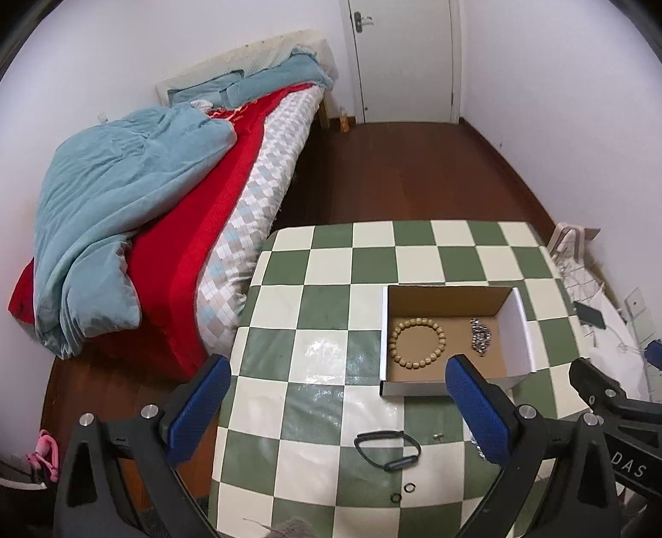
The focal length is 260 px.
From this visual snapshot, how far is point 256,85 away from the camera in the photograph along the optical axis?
141.4 centimetres

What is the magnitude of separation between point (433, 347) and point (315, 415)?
175 mm

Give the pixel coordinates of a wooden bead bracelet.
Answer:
(417, 341)

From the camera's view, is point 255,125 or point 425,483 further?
point 255,125

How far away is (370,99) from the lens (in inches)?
72.11

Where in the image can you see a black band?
(386, 450)

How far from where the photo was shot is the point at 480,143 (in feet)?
5.154

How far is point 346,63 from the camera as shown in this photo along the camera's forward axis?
1586mm

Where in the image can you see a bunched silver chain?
[481, 335]

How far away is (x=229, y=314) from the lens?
412 millimetres

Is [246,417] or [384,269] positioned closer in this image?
[246,417]

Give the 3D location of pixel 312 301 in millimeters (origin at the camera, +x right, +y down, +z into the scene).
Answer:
(-27, 49, 393)

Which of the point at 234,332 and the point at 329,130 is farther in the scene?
the point at 329,130

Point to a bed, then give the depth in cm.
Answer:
(172,194), 54.6 cm

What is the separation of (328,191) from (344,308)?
1095mm

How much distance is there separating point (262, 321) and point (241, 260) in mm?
161

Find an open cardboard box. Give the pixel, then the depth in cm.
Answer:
(520, 314), 25.2 cm

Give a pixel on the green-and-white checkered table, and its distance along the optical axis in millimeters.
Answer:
(317, 314), 378 millimeters

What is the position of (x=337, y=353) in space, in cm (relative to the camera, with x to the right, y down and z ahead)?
(0.8, 11.2, 33.4)

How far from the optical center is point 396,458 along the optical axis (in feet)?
0.767

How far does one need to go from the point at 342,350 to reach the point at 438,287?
14.9 centimetres

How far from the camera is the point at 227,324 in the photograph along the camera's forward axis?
409 mm

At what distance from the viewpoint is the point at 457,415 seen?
25.3cm
